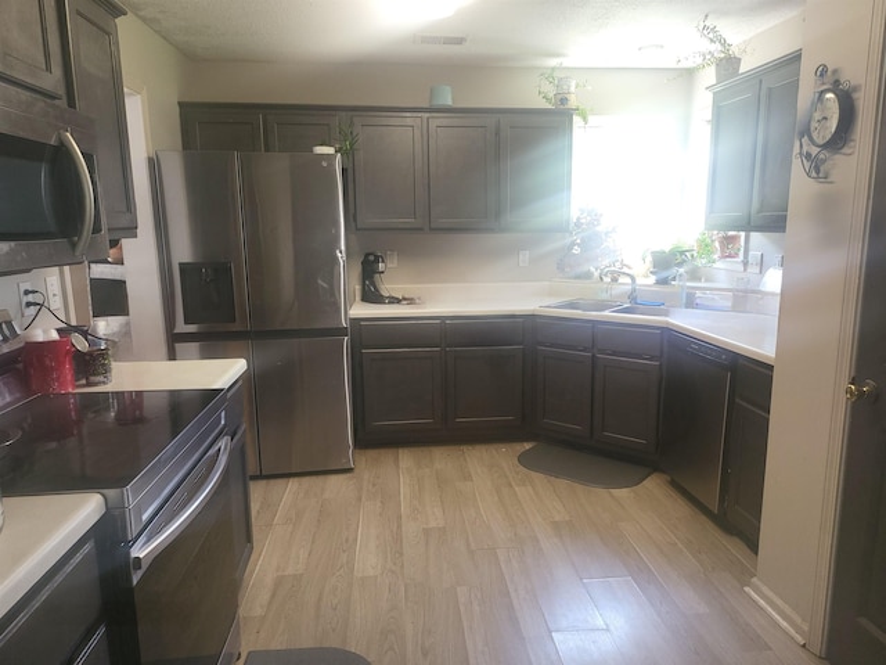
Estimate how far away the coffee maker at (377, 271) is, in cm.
368.8
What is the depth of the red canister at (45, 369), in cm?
169.5
